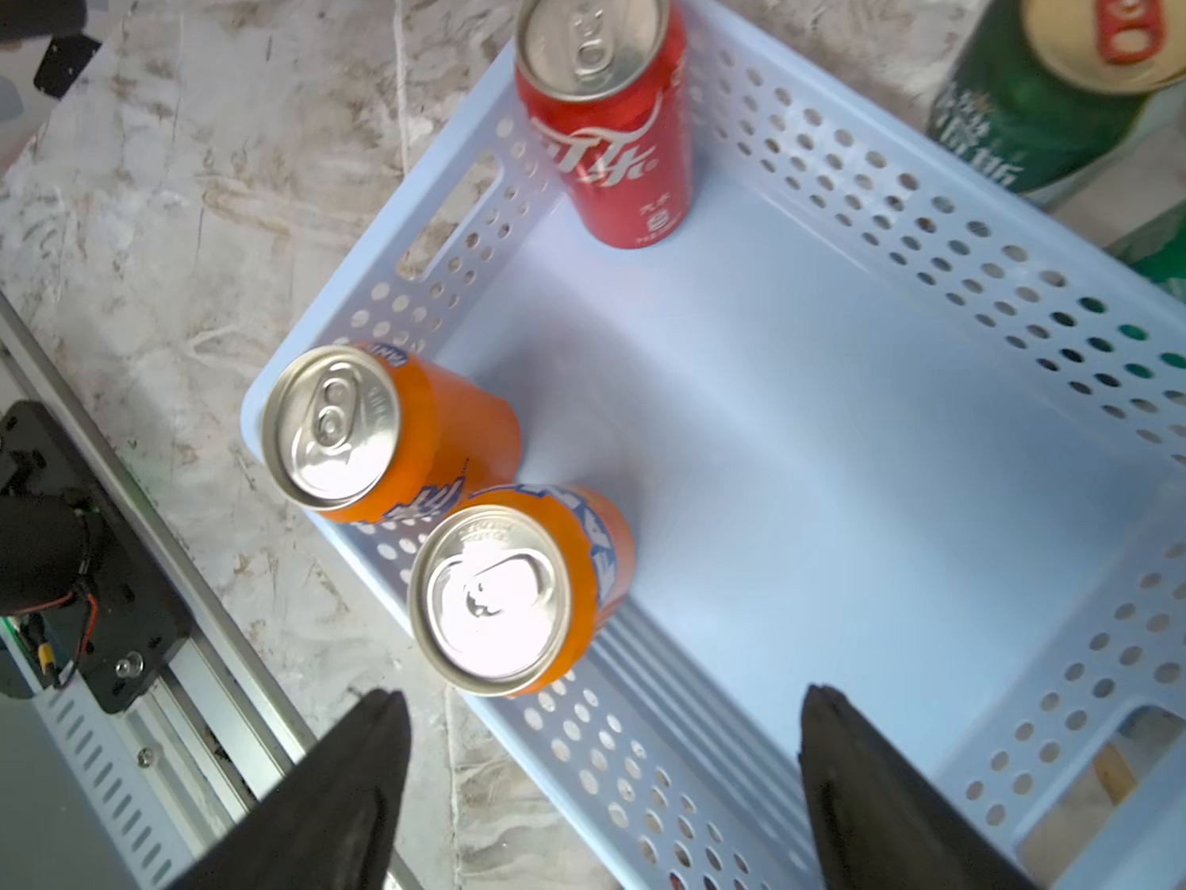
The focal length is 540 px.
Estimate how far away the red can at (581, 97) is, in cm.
19.5
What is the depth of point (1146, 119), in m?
0.157
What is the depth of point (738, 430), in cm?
26.9
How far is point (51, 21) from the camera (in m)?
0.154
